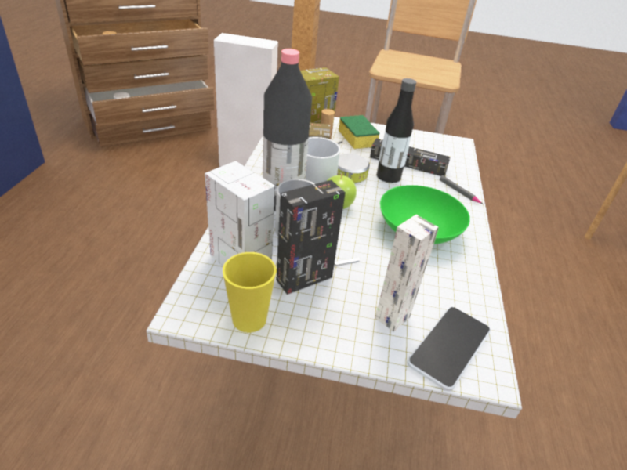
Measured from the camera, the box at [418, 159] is 1.141 metres away.
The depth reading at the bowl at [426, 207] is 1.010 metres.
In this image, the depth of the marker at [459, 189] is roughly 1.084 metres.
